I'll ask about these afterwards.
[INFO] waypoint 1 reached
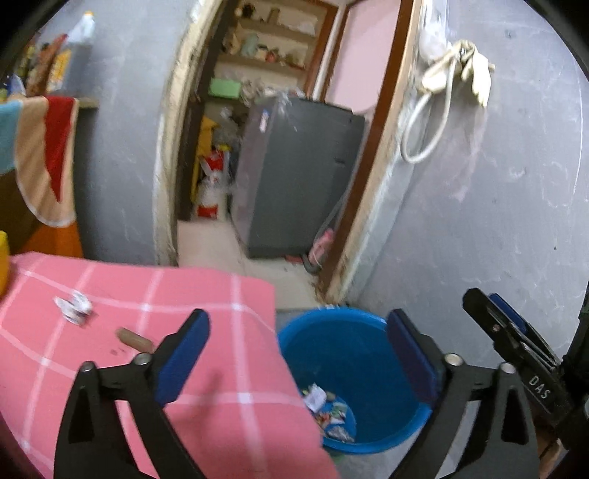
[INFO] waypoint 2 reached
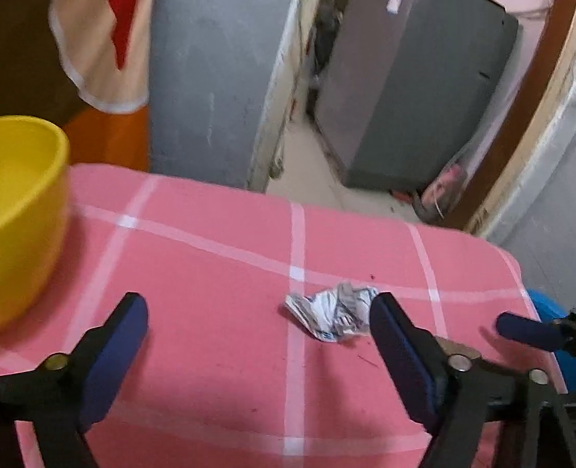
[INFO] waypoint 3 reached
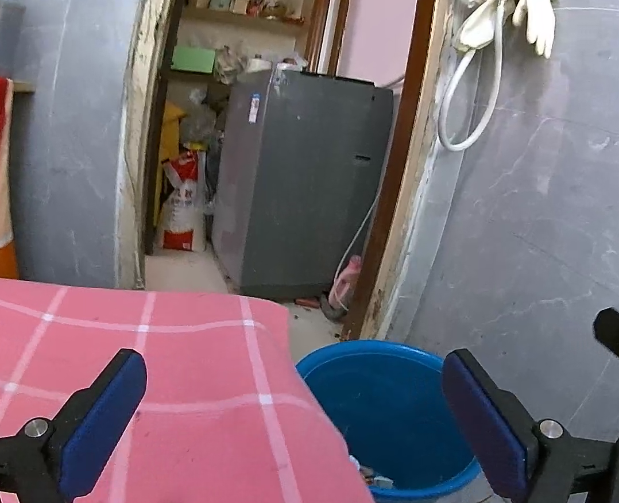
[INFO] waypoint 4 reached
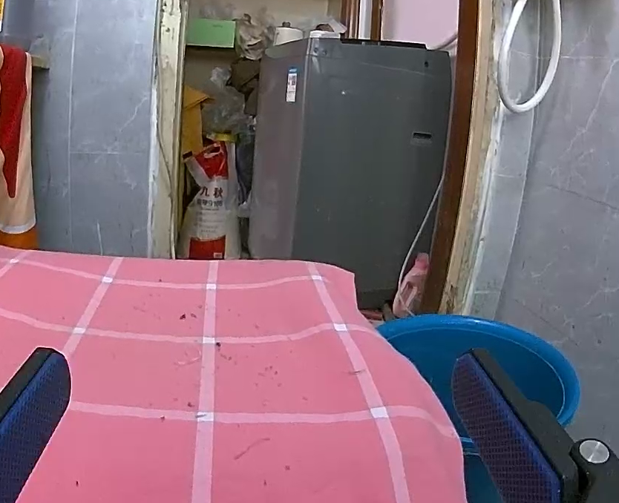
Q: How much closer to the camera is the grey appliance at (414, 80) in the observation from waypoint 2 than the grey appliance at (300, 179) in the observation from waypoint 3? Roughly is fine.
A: 0.30m
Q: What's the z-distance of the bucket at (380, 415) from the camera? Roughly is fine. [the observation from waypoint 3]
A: 0.53m
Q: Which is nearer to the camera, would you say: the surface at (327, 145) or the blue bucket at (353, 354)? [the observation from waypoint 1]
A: the blue bucket at (353, 354)
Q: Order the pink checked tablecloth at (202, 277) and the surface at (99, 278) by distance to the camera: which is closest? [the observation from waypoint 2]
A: the surface at (99, 278)
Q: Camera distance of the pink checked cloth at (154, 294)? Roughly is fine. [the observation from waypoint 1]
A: 0.22m
